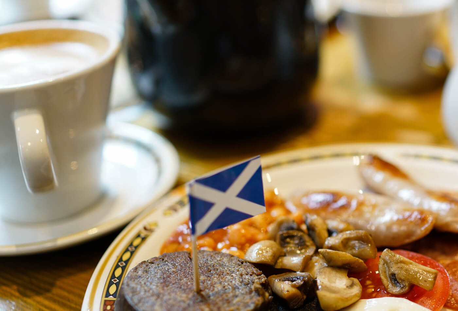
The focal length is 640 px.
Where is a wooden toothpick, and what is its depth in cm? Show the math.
Pixel: (195, 264)
Edge pixels: (193, 234), (197, 292)
Apparent size = √((197 - 193)² + (292 - 234)²) = 58 px
Real size ≈ 2.7 cm
Distance from the camera = focal length × real size / apparent size = 640 × 2.7 / 58 = 29.8 cm
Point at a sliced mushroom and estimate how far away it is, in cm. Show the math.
Pixel: (404, 273)
Edge pixels: (378, 266), (435, 282)
Apparent size = √((435 - 378)² + (282 - 266)²) = 59 px
Real size ≈ 2.9 cm
Distance from the camera = focal length × real size / apparent size = 640 × 2.9 / 59 = 31.5 cm
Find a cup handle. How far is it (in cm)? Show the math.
Pixel: (34, 151)
Edge pixels: (25, 110), (43, 191)
Apparent size = √((43 - 25)² + (191 - 110)²) = 83 px
Real size ≈ 4.4 cm
Distance from the camera = focal length × real size / apparent size = 640 × 4.4 / 83 = 33.9 cm
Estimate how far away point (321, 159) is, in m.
0.439
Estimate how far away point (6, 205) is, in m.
0.384
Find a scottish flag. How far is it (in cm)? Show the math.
Pixel: (226, 197)
Edge pixels: (190, 220), (261, 175)
Apparent size = √((261 - 190)² + (220 - 175)²) = 84 px
Real size ≈ 4.0 cm
Distance from the camera = focal length × real size / apparent size = 640 × 4.0 / 84 = 30.5 cm
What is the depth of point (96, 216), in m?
0.402
